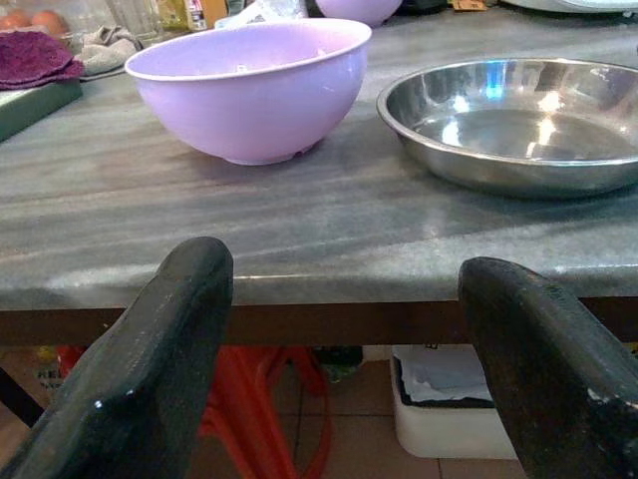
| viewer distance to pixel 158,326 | 6.4 cm |
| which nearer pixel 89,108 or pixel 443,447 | pixel 89,108 |
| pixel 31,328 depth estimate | 20.4 cm |
